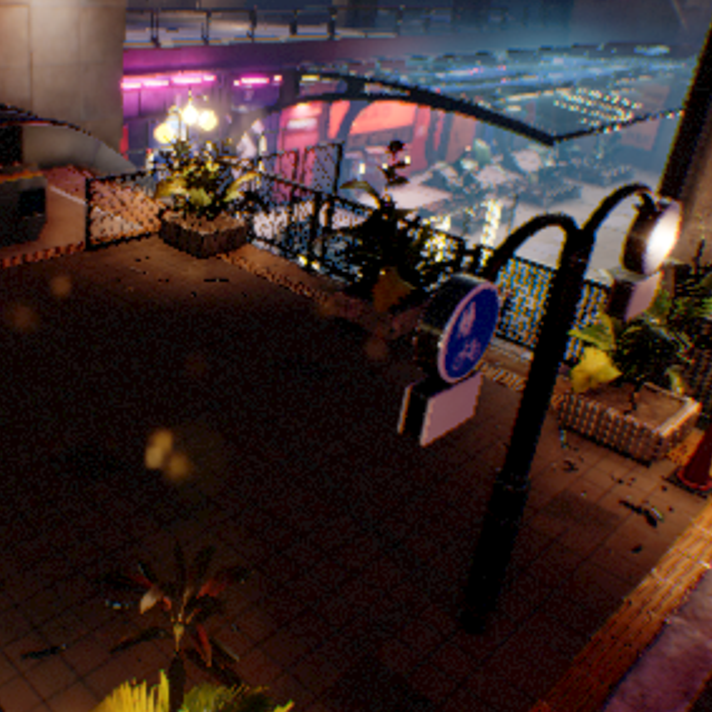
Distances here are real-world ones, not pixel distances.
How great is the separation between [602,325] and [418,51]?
33649 mm

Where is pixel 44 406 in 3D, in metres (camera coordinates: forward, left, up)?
(8.22, 3.37, -0.54)

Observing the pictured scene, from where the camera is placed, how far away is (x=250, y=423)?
8624mm

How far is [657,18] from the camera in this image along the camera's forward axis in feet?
161

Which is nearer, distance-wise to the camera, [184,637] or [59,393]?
[184,637]

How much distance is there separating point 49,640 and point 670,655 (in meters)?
4.62

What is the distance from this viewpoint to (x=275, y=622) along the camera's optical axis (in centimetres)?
626

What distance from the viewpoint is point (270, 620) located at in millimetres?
6269

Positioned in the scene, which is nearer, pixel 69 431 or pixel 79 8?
pixel 69 431

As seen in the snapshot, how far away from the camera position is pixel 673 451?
959 cm

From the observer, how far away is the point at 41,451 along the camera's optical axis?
7531mm

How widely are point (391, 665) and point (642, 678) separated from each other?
5.93ft

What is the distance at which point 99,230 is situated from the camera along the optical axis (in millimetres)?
13149

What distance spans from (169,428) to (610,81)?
28964mm

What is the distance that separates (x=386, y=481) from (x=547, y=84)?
2513 cm

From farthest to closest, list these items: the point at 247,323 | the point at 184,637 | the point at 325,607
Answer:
the point at 247,323
the point at 325,607
the point at 184,637

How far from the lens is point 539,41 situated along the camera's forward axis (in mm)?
49497

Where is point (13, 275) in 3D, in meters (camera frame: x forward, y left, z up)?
(11.01, 5.03, 1.18)

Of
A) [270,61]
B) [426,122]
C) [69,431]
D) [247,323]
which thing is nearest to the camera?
[69,431]

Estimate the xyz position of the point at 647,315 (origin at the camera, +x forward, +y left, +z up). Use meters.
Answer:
(9.09, -2.89, 0.45)

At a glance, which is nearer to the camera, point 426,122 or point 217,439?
point 217,439

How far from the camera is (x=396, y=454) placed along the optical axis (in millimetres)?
8611

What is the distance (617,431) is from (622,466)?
36cm
